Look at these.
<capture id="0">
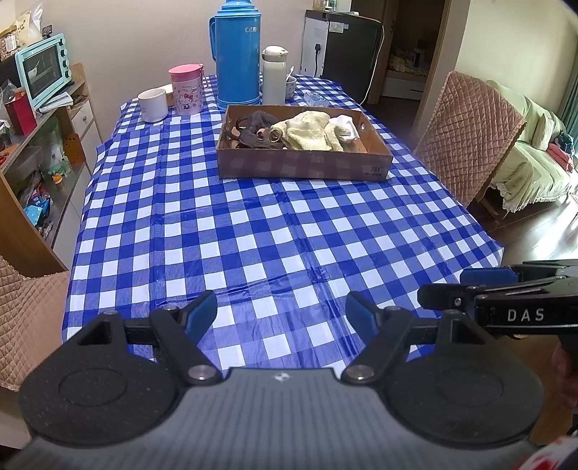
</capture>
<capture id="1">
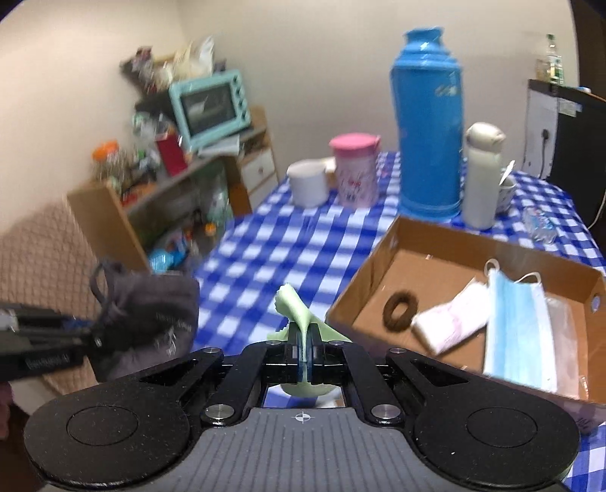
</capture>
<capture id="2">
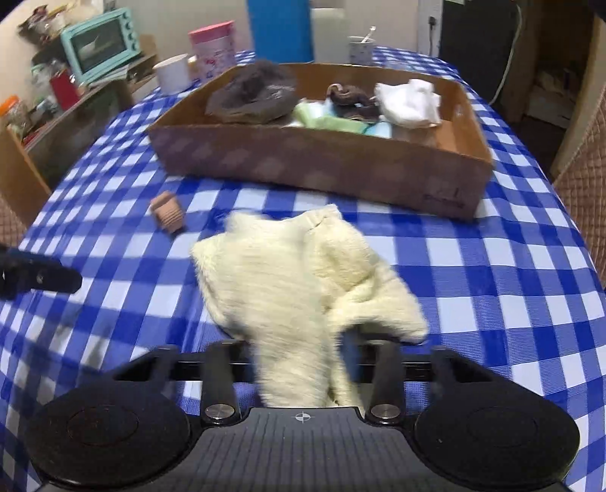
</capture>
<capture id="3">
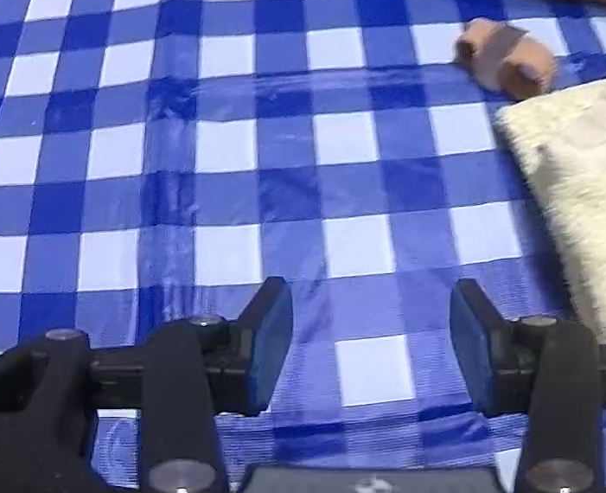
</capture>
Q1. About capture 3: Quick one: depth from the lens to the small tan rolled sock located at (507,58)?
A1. 28.7 cm

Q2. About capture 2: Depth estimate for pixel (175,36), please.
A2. 91.6 cm

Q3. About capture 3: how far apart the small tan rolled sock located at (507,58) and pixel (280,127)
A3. 11.4 cm

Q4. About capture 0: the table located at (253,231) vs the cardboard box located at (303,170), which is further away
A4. The cardboard box

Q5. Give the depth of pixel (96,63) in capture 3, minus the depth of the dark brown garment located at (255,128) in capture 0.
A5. -20.2 cm

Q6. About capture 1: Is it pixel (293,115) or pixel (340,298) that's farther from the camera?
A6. Pixel (293,115)

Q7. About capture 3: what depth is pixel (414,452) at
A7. 24.0 cm

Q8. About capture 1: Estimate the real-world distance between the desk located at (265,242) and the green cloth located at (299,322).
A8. 40.8 cm

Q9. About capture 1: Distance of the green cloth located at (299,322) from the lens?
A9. 12.0 cm

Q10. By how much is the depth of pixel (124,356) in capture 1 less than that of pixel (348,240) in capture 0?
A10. 23.3 cm

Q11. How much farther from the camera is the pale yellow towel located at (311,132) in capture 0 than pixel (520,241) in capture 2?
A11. 30.7 cm

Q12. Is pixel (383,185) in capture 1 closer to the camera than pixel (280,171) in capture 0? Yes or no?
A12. No

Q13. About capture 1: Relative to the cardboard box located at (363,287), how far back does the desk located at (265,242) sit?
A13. 18.7 cm

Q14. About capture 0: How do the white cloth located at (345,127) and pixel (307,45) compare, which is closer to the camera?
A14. The white cloth located at (345,127)

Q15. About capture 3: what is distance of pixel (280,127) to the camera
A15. 30.1 cm

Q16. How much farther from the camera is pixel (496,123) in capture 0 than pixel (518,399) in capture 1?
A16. 68.5 cm

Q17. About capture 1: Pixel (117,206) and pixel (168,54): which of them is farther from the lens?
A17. Pixel (168,54)

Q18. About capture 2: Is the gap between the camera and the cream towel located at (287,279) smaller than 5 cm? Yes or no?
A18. No

